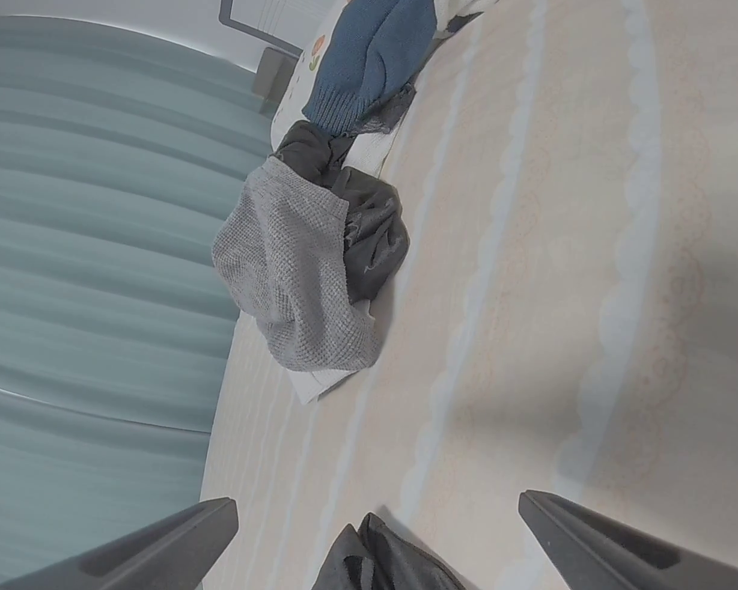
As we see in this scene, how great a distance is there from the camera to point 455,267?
0.185m

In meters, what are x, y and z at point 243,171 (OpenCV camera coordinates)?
(-0.561, -0.571, 1.335)

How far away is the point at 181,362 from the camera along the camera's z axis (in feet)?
4.105

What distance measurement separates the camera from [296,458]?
0.972 feet

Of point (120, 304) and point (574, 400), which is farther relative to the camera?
point (120, 304)

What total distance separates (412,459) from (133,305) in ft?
4.649

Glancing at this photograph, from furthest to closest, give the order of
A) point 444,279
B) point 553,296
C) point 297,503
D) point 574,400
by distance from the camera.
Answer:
1. point 297,503
2. point 444,279
3. point 553,296
4. point 574,400

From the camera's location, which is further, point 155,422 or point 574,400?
point 155,422

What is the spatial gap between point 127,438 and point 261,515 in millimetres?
1315

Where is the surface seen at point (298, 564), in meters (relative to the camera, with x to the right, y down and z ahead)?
(-0.070, 0.257, 0.227)

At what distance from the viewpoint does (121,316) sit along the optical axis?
1.113m

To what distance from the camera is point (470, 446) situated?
5.27 inches

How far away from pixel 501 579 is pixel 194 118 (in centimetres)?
166.2

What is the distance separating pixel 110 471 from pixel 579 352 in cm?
186.0

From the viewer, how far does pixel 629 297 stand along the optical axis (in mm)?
96

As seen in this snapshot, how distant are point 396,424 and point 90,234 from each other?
148.1 cm

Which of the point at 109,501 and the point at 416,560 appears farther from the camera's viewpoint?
the point at 109,501

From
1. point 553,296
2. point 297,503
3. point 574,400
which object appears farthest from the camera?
point 297,503

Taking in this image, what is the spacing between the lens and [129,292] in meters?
1.124

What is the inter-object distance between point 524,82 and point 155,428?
1.688m

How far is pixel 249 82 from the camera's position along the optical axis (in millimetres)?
1315

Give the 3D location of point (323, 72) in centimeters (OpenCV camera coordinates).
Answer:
(-5.1, -25.4, 32.0)

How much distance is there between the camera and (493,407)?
13.1 centimetres
